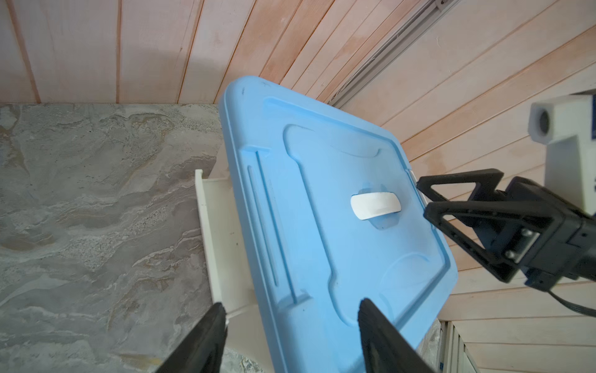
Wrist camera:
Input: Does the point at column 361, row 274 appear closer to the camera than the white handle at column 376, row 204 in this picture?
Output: Yes
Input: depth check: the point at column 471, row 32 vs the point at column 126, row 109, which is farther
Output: point at column 471, row 32
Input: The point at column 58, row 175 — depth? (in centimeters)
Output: 21.3
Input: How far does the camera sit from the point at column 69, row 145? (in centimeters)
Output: 22.9
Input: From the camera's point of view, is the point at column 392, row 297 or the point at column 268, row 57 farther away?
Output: point at column 268, row 57
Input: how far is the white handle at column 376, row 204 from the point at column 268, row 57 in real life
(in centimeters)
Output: 29.7
